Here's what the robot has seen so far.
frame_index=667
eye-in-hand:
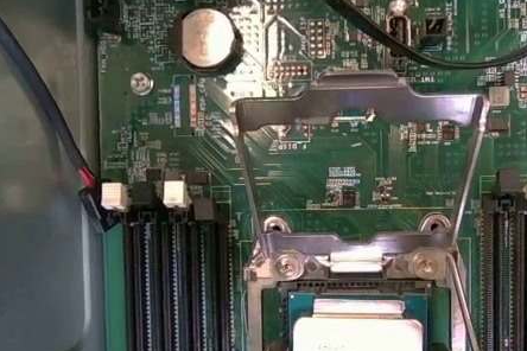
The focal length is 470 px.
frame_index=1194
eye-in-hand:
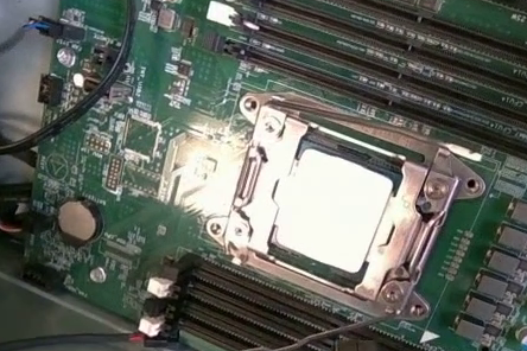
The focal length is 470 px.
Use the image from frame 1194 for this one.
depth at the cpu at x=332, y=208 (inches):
7
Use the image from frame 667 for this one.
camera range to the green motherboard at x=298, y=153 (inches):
6
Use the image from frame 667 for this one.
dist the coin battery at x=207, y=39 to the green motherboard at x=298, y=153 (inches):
2
